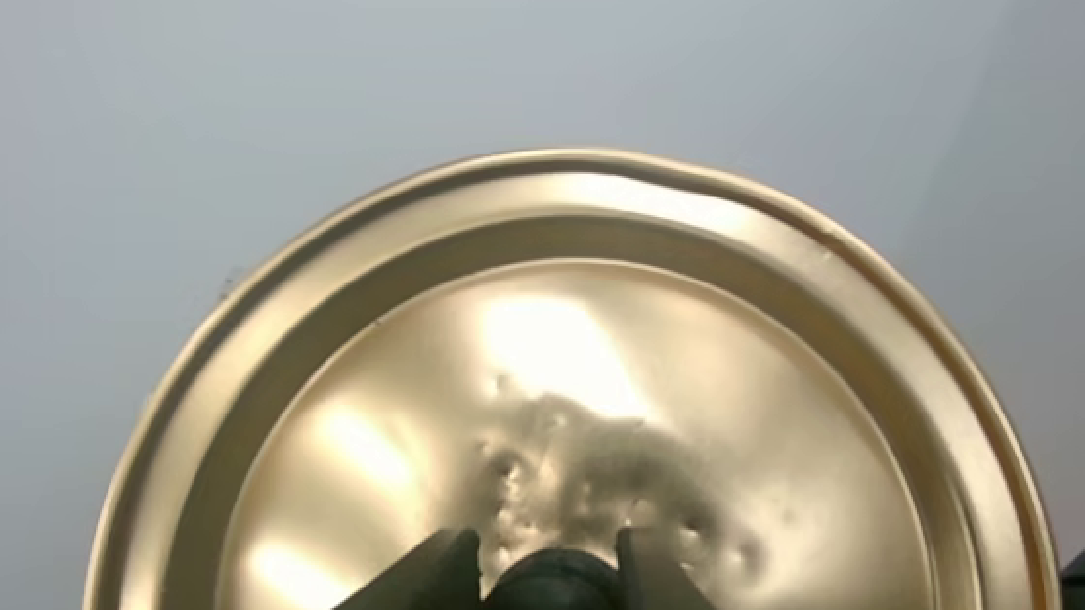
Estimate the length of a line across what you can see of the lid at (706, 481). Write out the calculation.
Real size ≈ 16.1 cm
Endpoints: (148, 407), (1044, 526)
Apparent size = sqrt((1044 - 148)^2 + (526 - 407)^2) = 904 px
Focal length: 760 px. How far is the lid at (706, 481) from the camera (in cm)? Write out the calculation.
Distance from the camera = focal length * real size / apparent size = 760 * 16.1 / 904 = 13.5 cm
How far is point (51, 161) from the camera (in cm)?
37.1
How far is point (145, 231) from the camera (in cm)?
39.2
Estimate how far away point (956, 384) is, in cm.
13.3
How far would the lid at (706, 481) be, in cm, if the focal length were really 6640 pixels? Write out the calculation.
Distance from the camera = focal length * real size / apparent size = 6640 * 16.1 / 904 = 118.3 cm
